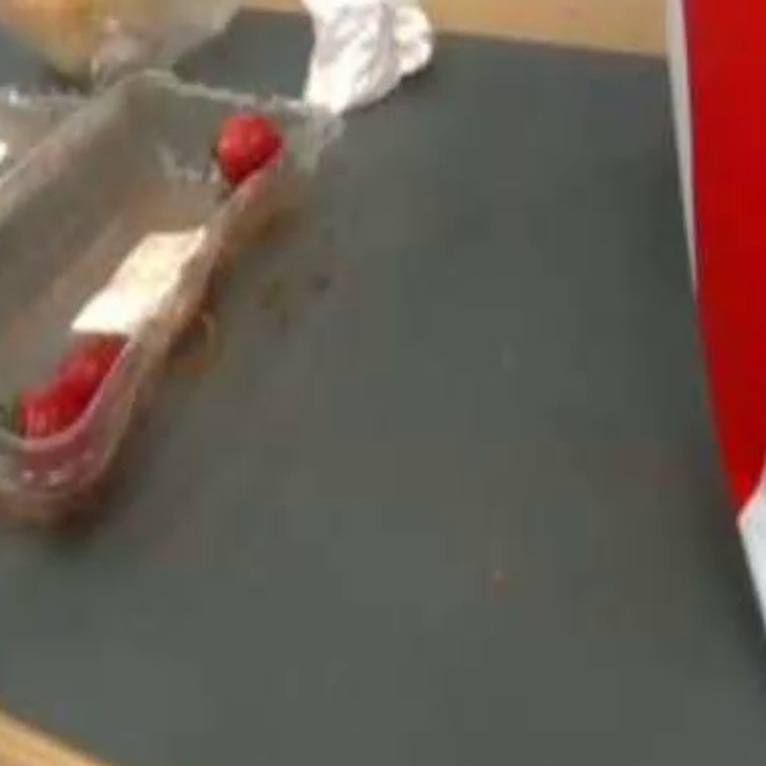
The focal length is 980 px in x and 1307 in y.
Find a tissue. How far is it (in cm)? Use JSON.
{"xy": [373, 27], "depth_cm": 45.7}
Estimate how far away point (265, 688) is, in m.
0.240
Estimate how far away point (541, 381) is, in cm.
31.8
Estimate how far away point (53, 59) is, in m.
0.510
